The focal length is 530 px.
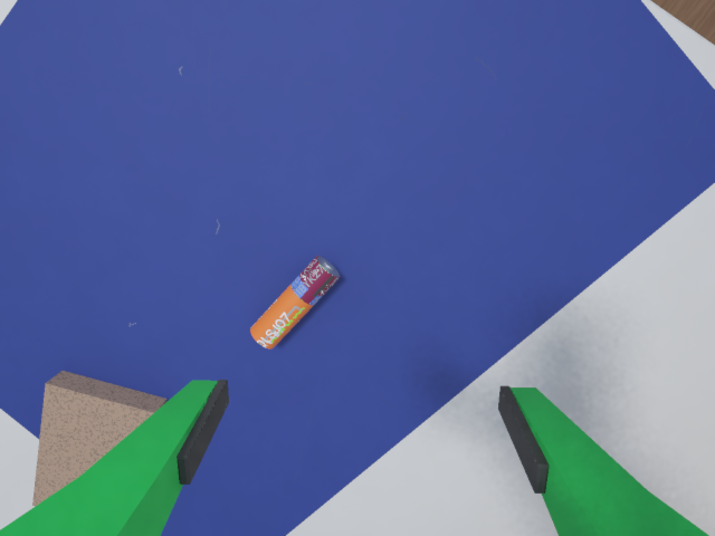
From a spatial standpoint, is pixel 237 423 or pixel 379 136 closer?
pixel 379 136

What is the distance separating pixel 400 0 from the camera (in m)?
0.311

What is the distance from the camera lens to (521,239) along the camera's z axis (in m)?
0.345

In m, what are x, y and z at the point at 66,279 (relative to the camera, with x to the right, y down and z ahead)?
(-0.206, 0.008, 0.373)

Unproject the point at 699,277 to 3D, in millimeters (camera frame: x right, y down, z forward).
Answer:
(224, 6, 344)

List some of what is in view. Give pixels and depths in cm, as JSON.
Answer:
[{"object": "battery", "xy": [294, 302], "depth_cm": 34.4}, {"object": "box", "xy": [84, 427], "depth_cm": 38.0}]

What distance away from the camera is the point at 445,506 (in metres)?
0.405

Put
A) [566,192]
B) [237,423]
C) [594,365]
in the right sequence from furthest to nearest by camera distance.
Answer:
1. [237,423]
2. [594,365]
3. [566,192]

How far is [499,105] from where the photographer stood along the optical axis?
323mm

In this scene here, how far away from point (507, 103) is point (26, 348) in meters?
0.380

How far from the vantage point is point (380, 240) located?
0.351 m

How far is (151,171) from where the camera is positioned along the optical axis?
34.8 centimetres

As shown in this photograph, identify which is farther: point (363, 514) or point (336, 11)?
point (363, 514)

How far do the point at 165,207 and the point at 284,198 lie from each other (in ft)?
0.266

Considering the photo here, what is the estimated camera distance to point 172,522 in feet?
1.394

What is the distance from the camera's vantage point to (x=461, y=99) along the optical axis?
0.324 meters

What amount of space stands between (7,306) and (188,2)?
0.820 feet

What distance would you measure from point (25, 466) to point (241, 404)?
0.622ft
